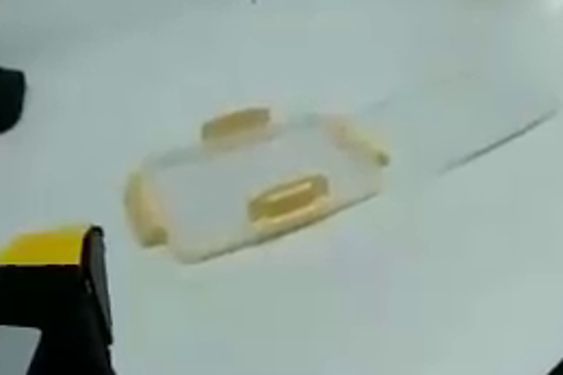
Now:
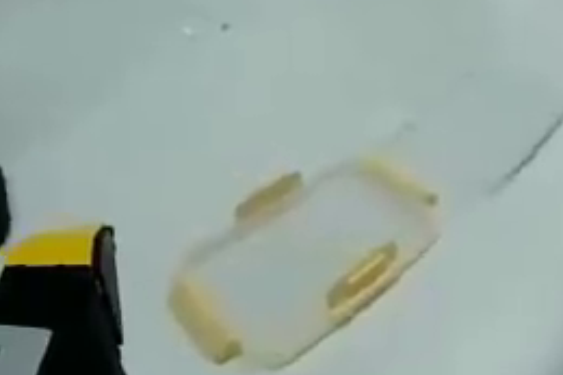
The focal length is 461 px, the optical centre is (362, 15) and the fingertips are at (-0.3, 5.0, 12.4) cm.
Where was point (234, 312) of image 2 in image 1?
[169, 208]
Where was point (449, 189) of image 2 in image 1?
[404, 155]
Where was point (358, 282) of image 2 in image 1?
[281, 203]
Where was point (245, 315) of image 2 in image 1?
[178, 213]
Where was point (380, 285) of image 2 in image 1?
[310, 214]
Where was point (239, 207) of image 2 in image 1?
[205, 125]
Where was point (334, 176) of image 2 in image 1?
[302, 126]
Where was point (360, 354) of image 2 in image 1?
[278, 269]
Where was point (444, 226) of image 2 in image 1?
[390, 183]
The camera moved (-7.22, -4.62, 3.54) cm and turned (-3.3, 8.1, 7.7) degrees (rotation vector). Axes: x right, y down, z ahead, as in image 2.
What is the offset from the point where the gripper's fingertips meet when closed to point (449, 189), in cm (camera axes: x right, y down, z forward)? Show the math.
Match in image 1: (404, 155)
Lens distortion: significant, but it mostly cancels in the depth
Corrected for the turn = (404, 155) rotated by (3.3, -8.1, -7.7) degrees = (355, 123)
Shift in x = 355 − 449 = -94 px
Pixels from centre = 355 − 362 = -7 px
Depth = (focal length × move right − pixels from centre × move ahead) ÷ shift = (461 × (-7.22) − (-7) × 3.54) ÷ (-94) = (-3328.42 − (-24.78)) ÷ (-94) = -3303.64 ÷ (-94) = 35.1 cm
Right of the camera ≈ 7.1 cm
Down from the camera ≈ 14.2 cm
Offset = (right, down, depth) − fingertips = (7.1, 14.2, 35.1) − (-0.3, 5.0, 12.4) = (7.4, 9.2, 22.7) cm
Between the fingers? no
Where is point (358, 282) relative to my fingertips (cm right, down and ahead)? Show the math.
Match in image 1: (281, 203)
Lens distortion: significant, but it mostly cancels in the depth
Corrected for the turn = (281, 203) rotated by (3.3, -8.1, -7.7) degrees = (239, 192)
Shift in x = 239 − 358 = -119 px
Pixels from centre = 239 − 362 = -123 px
Depth = (focal length × move right − pixels from centre × move ahead) ÷ shift = (461 × (-7.22) − (-123) × 3.54) ÷ (-119) = (-3328.42 − (-435.42)) ÷ (-119) = -2893 ÷ (-119) = 24.3 cm
Right of the camera ≈ -0.2 cm
Down from the camera ≈ 16.0 cm
Offset = (right, down, depth) − fingertips = (-0.2, 16.0, 24.3) − (-0.3, 5.0, 12.4) = (0.1, 11.0, 11.9) cm
Between the fingers? no
